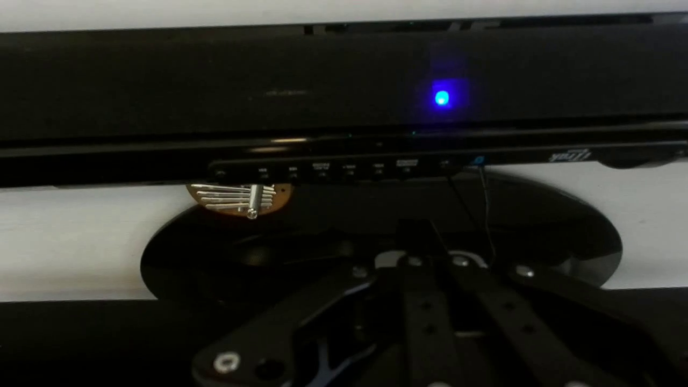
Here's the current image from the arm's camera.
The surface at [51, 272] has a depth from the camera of 33.2 centimeters.
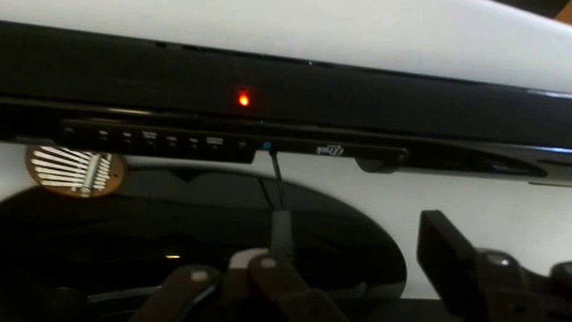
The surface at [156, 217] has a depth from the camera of 38.3 centimeters.
